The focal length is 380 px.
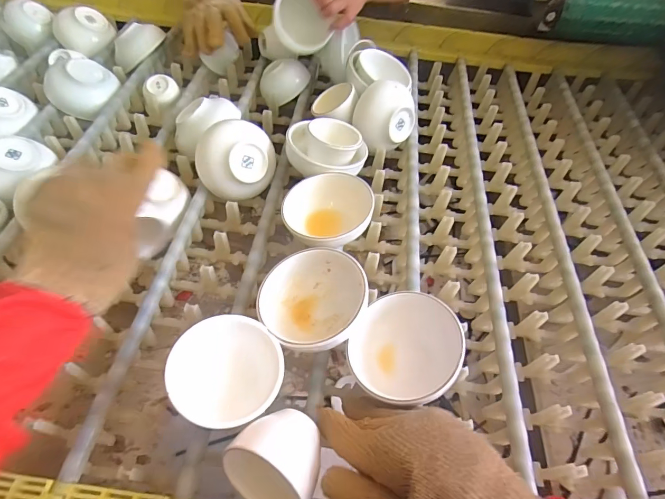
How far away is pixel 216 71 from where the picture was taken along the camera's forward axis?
0.730 m

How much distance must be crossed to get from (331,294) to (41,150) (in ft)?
1.555

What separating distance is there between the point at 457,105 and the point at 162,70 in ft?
1.941

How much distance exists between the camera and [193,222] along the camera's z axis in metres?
0.511

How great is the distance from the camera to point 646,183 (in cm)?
63.4

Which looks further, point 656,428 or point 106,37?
point 106,37

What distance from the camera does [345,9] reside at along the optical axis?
59.9cm

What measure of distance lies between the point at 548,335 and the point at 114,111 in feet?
2.456

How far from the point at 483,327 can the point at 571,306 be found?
11.1 cm

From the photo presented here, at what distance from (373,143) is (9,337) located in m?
0.512

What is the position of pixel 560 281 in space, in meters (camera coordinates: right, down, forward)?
(0.307, 0.043, 0.512)

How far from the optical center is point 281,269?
427 millimetres

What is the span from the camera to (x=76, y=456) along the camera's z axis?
0.337m

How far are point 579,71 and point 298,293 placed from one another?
2.597ft

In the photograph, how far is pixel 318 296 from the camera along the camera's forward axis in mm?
445

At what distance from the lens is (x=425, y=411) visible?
303mm

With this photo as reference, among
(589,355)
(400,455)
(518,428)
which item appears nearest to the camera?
(400,455)

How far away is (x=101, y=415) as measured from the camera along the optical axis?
36.1 centimetres

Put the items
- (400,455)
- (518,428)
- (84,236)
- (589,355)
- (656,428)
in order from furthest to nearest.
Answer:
1. (656,428)
2. (589,355)
3. (518,428)
4. (84,236)
5. (400,455)

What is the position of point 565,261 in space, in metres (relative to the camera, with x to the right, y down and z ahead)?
(0.308, 0.016, 0.500)

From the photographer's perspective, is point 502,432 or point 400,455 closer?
point 400,455

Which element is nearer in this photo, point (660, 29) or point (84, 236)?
point (84, 236)

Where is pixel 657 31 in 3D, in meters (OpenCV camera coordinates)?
(0.568, -0.381, 0.664)
